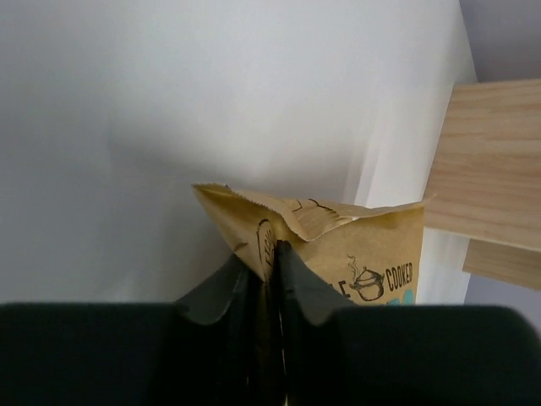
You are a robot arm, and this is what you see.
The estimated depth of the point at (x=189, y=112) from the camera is 15.0 centimeters.
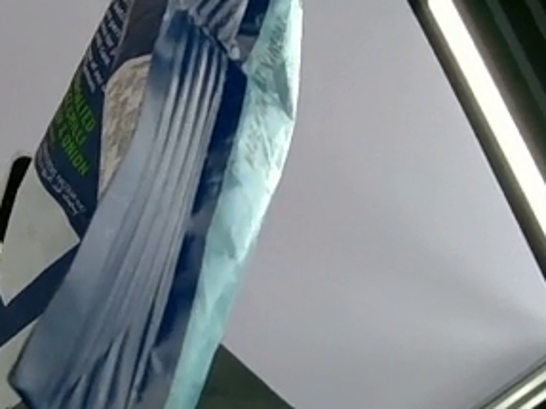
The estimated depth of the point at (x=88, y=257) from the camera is 8.1 centimeters.
